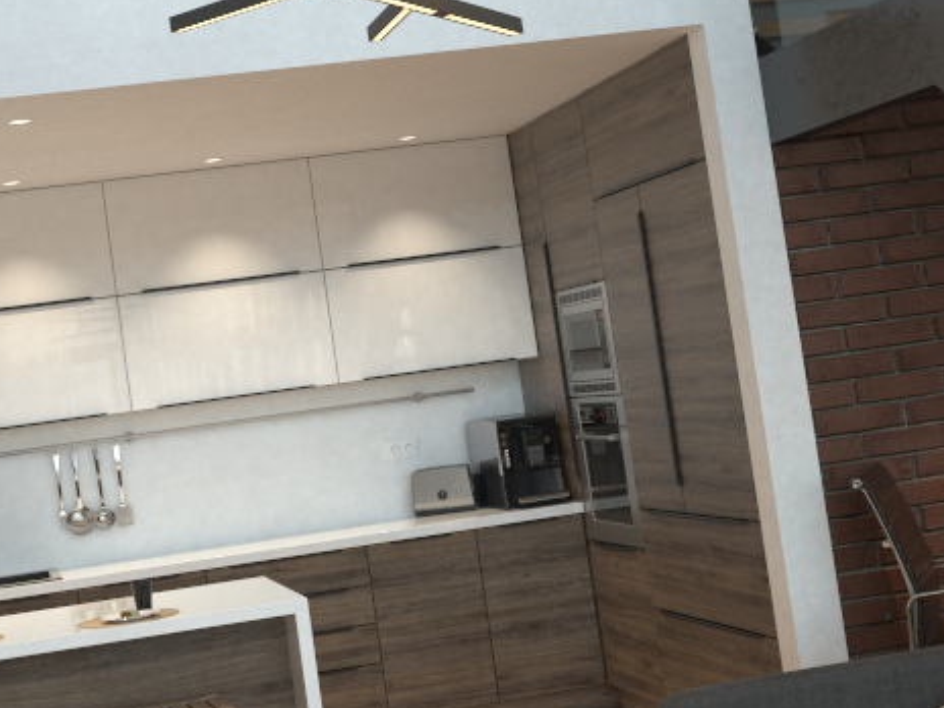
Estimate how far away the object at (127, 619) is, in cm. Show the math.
Edges: (77, 623), (178, 612)
Actual size ≈ 29.8 cm
Size in the image = √((178 - 77)² + (623 - 612)²) = 102 px
Focal length ≈ 1800 px
Depth = focal length · actual size / size in the image = 1800 · 29.8 / 102 = 525.9 cm
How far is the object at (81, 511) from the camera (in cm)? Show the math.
Edges: (93, 446), (108, 527)
Actual size ≈ 34.4 cm
Size in the image = √((108 - 93)² + (527 - 446)²) = 82 px
Depth = focal length · actual size / size in the image = 1800 · 34.4 / 82 = 755.1 cm
